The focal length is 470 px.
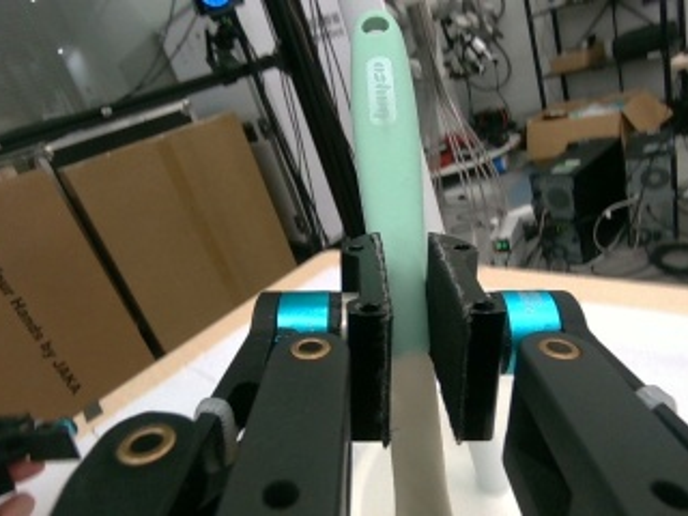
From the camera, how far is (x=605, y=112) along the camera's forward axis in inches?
88.27

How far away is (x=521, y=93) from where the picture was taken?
3.170m

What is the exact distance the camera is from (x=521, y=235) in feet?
6.267

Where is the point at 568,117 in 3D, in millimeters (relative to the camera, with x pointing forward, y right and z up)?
(2427, 1189, 745)

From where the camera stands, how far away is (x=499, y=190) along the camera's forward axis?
2.642 metres

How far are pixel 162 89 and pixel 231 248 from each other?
95.5 cm

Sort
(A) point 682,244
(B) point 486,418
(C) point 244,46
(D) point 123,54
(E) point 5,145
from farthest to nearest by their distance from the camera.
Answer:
(D) point 123,54
(A) point 682,244
(C) point 244,46
(E) point 5,145
(B) point 486,418

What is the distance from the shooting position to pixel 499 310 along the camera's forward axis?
0.234 feet

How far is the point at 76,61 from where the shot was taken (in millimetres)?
2487

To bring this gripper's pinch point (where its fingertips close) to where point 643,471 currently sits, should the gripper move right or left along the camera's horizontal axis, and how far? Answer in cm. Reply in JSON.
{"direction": "right", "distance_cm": 1.7}

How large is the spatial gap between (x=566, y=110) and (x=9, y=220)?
2688 mm

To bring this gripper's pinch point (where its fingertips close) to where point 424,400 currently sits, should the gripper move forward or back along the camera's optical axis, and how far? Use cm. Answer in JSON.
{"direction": "back", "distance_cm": 1.9}

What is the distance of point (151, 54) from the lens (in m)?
2.704

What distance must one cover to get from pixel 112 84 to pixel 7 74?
0.470 metres

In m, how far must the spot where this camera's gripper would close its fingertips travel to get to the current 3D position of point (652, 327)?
0.378

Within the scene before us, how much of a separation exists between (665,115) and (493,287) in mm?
2454

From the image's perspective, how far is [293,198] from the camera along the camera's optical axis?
2343 millimetres

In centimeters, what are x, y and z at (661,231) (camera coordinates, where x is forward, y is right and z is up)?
(157.7, 109.9, 9.3)

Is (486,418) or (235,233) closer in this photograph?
(486,418)

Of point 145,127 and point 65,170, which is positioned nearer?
point 65,170

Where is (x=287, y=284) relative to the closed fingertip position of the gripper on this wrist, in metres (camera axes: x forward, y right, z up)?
(0.643, -0.103, -0.037)

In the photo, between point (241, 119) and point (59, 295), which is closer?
point (59, 295)

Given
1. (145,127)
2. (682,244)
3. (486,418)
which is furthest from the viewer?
(145,127)

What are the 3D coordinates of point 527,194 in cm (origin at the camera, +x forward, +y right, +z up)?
(246.2, 98.2, 33.8)

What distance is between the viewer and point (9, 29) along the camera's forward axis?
230.7 centimetres

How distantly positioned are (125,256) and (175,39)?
140.8 cm

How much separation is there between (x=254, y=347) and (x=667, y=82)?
3.114 m
